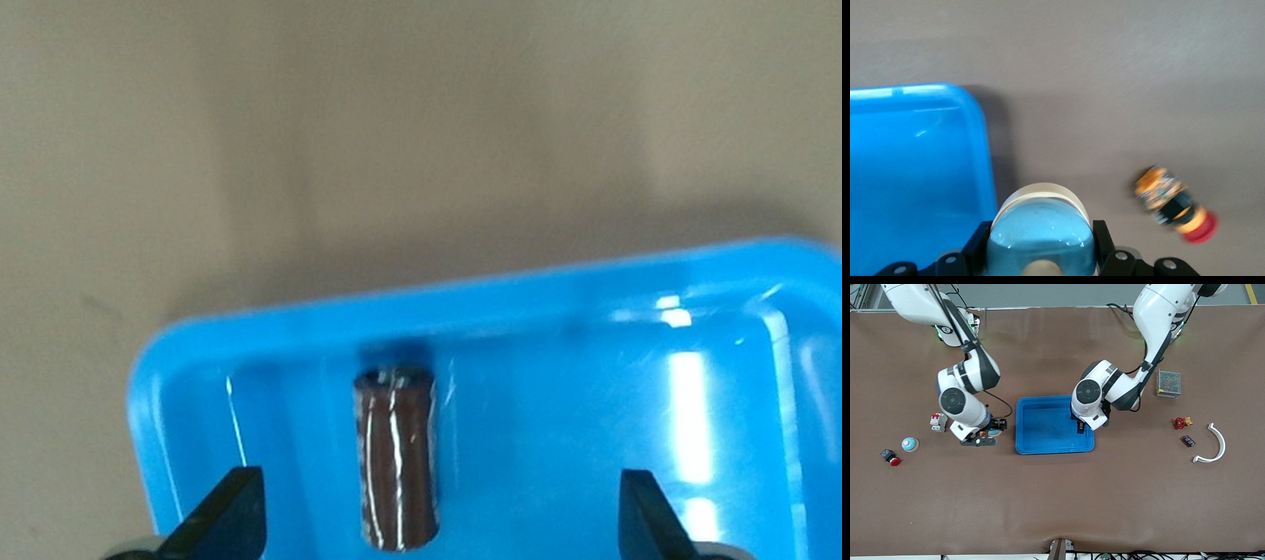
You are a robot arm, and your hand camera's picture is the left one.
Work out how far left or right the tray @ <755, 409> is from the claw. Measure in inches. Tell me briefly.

About 4.2 inches to the right, I think.

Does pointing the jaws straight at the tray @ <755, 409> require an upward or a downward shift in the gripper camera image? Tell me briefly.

Up, in the image.

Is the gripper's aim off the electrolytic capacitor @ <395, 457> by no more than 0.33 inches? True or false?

False.

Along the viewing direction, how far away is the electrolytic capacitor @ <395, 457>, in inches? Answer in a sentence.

It's roughly 8.2 inches from the lens.

